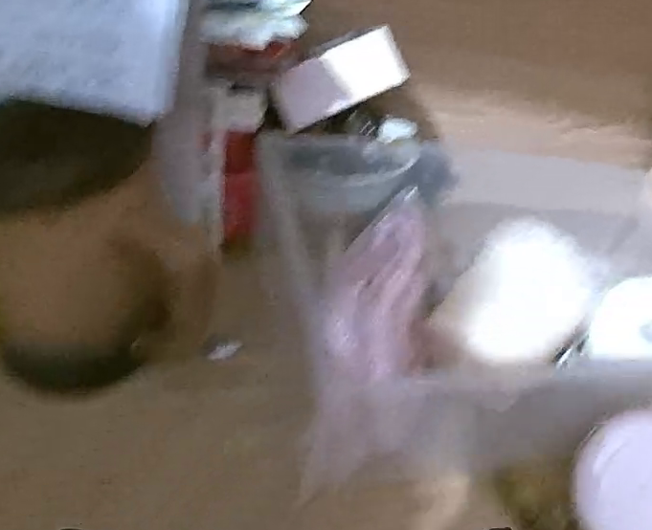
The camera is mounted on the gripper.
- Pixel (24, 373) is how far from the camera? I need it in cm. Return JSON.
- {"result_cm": 23.6}
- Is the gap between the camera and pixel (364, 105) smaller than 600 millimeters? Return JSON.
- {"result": true}
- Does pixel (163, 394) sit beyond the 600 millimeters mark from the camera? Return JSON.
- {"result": false}
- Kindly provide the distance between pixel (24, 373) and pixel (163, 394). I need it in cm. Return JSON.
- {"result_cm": 6.5}
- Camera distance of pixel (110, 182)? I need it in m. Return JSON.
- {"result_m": 0.193}
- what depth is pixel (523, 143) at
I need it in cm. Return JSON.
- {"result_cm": 45.6}
